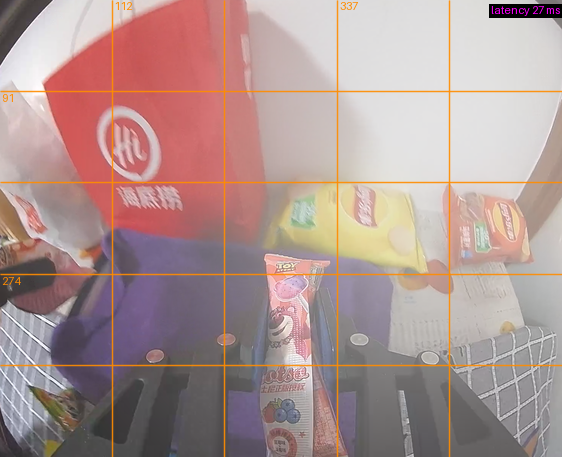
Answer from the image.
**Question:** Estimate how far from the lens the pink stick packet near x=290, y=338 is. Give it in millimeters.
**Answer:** 89 mm

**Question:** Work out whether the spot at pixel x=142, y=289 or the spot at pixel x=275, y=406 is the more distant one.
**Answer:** the spot at pixel x=142, y=289

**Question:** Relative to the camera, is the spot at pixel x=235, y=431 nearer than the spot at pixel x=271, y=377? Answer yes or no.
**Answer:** no

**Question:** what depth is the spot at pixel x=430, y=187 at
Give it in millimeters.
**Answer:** 294 mm

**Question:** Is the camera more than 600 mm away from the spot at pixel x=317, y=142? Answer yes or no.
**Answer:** no

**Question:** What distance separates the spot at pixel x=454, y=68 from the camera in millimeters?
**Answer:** 165 mm

